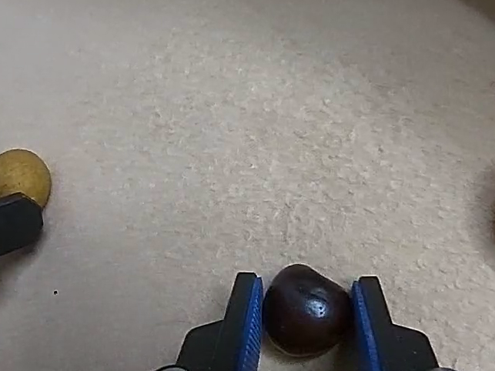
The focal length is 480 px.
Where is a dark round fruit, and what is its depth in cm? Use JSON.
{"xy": [308, 314], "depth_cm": 11.2}
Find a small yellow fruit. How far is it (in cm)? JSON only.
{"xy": [18, 172], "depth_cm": 14.3}
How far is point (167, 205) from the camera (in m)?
0.145
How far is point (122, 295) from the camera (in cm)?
14.0
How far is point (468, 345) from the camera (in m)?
0.114
